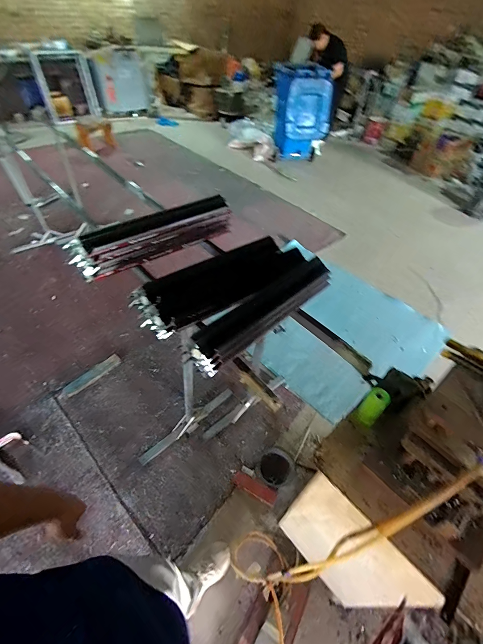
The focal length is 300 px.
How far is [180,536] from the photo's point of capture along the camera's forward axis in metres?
1.327

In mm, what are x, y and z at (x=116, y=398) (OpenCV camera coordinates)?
(-734, 449, 1775)

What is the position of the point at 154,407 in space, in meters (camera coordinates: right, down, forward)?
(-0.496, 0.488, 1.722)

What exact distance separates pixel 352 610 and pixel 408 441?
1037 mm

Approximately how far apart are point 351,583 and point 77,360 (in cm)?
192.6

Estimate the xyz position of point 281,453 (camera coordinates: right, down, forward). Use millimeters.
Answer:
(206, 682, 1577)

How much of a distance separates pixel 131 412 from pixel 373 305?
1.833 meters

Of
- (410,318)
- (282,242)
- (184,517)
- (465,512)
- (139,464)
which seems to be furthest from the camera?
(282,242)

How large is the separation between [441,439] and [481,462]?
0.258 feet

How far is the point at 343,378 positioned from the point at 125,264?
1488 mm

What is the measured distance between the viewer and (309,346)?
214.0 centimetres

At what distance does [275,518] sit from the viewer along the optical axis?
4.616 feet

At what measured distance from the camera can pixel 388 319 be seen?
227.1 cm

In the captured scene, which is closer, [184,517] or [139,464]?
[184,517]

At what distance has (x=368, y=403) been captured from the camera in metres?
0.752

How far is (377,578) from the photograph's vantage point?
1.158 m

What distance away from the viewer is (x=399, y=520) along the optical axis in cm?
54.3

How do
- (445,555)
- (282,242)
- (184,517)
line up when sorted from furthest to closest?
(282,242)
(184,517)
(445,555)

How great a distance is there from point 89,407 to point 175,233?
119.8 cm

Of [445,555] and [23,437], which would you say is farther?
[23,437]

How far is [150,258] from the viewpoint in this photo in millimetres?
1146

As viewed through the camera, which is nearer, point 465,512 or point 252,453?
point 465,512

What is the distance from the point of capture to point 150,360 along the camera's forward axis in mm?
1972
